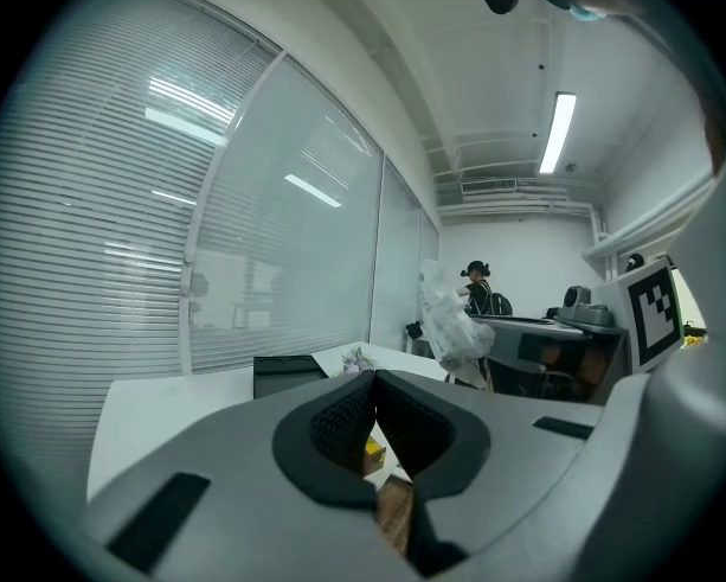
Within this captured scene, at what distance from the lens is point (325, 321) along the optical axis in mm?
910

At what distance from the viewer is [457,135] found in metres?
1.71

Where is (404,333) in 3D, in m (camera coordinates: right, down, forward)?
(0.424, 0.440, 1.779)

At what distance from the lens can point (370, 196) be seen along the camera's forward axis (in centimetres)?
116.6

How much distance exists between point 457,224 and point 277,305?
3.20m

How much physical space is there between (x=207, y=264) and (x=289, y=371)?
0.43 meters

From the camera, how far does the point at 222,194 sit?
47.5 cm

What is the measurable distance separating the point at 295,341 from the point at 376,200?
1.08m

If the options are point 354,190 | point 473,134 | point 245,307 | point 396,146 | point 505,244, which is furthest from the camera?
point 505,244

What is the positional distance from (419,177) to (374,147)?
105.2 centimetres

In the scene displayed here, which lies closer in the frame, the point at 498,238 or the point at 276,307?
the point at 276,307

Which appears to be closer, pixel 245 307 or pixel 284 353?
pixel 245 307

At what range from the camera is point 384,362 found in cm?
80.4

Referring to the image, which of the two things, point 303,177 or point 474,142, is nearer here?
point 303,177

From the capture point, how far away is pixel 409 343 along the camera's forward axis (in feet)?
5.71

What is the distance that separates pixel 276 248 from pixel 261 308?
246 millimetres

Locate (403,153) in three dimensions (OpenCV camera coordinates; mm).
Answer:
(415, -1450, 1572)

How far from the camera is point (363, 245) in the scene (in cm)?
113.2

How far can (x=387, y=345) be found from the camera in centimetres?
149.6

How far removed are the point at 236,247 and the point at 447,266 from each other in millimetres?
2965

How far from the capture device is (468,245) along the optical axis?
2701mm

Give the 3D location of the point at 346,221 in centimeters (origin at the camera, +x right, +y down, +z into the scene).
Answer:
(-9.8, -40.5, 99.1)

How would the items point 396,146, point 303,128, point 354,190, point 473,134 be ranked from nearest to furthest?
1. point 303,128
2. point 354,190
3. point 396,146
4. point 473,134
